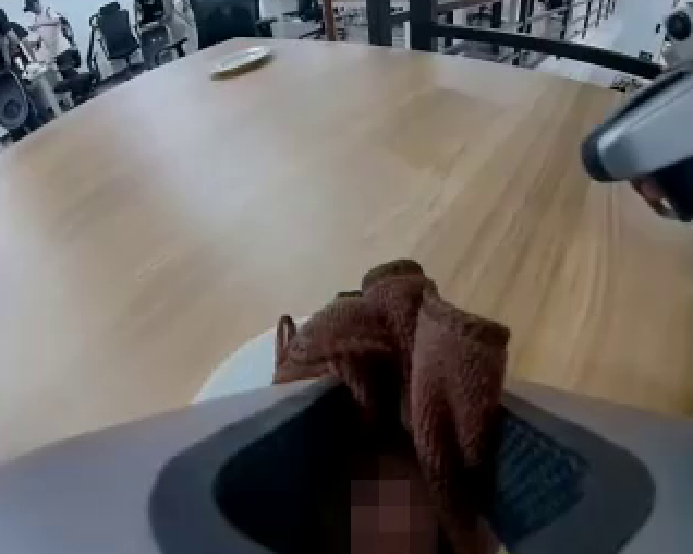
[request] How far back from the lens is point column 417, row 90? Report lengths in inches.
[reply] 16.0 in.
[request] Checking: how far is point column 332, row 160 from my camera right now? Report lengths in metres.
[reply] 0.317 m.
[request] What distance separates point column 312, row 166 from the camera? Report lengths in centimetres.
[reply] 31.4 cm.
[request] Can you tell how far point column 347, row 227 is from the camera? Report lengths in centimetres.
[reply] 25.2 cm.
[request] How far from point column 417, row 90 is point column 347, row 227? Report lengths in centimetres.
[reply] 28.9 cm.
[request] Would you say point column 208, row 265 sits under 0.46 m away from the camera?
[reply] Yes.
